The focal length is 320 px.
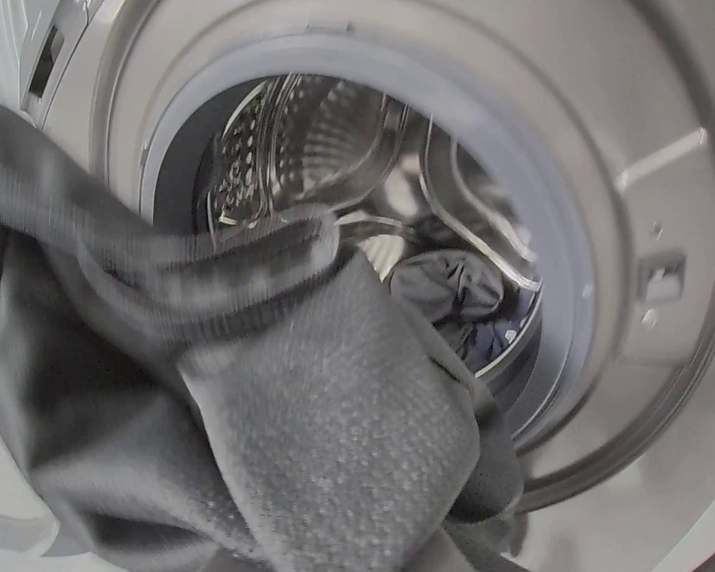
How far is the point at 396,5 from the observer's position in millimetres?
101

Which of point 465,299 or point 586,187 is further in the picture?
point 465,299

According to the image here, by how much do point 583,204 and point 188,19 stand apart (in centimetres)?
22.1

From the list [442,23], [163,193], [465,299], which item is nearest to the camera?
[442,23]

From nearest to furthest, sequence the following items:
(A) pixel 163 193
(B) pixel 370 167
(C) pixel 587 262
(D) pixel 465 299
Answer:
1. (C) pixel 587 262
2. (A) pixel 163 193
3. (D) pixel 465 299
4. (B) pixel 370 167

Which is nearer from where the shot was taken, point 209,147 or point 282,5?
point 282,5

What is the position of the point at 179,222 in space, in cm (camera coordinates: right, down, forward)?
(-15.6, -5.4, 25.3)

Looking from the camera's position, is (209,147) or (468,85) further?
(209,147)

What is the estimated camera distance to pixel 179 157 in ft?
0.658

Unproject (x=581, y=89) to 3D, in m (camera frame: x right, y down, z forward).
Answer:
(0.086, -0.070, 0.093)

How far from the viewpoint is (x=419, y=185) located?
41.6 cm

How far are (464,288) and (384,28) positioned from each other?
0.276 meters

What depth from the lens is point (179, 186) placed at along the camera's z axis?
0.742ft

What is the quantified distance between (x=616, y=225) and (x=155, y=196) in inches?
11.01

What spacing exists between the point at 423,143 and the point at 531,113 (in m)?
0.307

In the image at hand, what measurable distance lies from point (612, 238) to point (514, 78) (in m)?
0.077

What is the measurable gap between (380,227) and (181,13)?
375mm

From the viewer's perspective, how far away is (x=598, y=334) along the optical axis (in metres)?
0.135

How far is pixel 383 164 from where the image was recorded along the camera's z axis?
16.82 inches

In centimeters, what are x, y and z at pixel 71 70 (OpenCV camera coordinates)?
(-24.4, -18.0, 17.2)

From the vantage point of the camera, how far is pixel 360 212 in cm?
47.3

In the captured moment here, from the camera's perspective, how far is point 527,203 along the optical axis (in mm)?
120

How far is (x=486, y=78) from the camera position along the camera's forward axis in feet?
0.344
